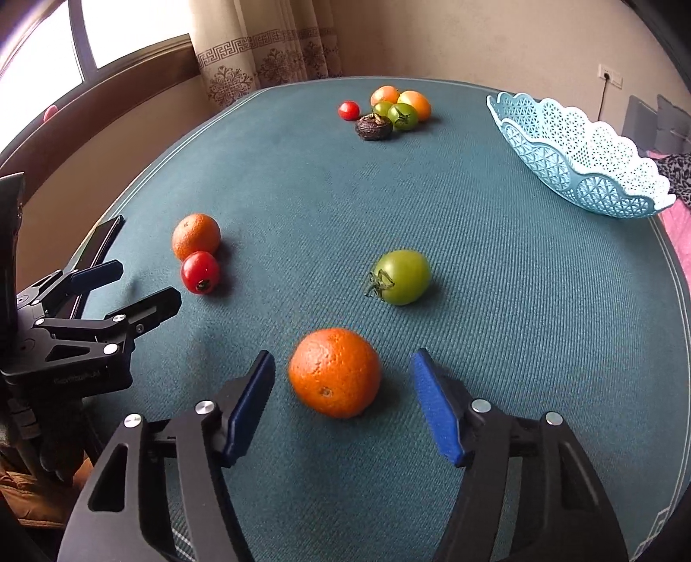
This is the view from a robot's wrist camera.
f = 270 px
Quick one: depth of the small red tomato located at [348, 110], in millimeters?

280 millimeters.

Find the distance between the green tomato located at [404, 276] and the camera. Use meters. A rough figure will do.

0.12 meters.

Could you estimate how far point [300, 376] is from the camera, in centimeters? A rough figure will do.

10 centimeters.

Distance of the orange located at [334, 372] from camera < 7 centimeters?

No.

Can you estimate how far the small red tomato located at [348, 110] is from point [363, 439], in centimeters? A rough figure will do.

34 centimeters.

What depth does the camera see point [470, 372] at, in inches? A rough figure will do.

5 inches.

